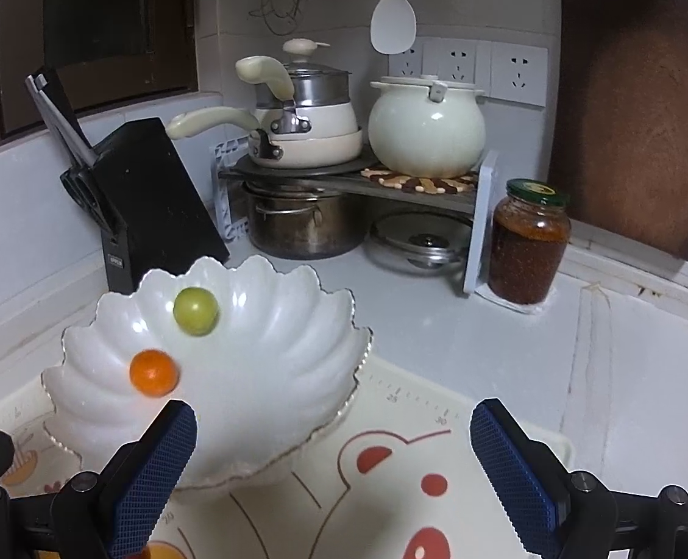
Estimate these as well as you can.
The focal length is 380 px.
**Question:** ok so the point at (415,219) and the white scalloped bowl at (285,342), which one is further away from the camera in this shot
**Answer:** The point at (415,219).

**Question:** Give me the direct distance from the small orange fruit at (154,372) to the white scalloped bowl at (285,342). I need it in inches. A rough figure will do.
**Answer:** 5 inches.

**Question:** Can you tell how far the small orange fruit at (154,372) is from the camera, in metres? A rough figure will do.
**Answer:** 0.29 metres.

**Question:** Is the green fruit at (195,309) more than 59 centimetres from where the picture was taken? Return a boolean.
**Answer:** False

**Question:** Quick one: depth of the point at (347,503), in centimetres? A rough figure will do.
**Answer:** 23 centimetres.

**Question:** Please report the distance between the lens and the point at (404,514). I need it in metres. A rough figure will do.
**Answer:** 0.23 metres.

